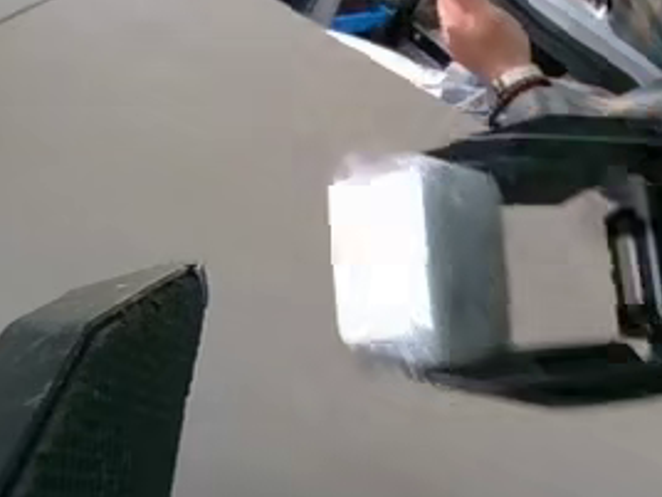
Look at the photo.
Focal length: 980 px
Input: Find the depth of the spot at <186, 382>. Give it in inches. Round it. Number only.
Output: 4
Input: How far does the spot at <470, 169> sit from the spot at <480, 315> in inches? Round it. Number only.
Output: 1
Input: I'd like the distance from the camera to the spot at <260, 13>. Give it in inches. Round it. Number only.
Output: 26
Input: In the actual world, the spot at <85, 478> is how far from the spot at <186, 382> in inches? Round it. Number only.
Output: 1
